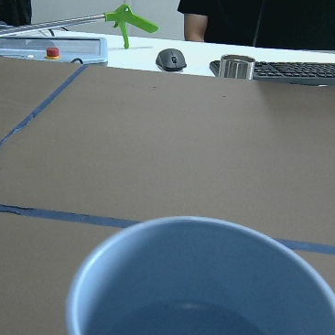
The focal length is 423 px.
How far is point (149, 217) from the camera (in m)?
0.332
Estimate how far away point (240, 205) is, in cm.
35.5
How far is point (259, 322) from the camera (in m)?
0.151
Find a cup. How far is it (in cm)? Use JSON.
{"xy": [210, 315], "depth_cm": 16.3}
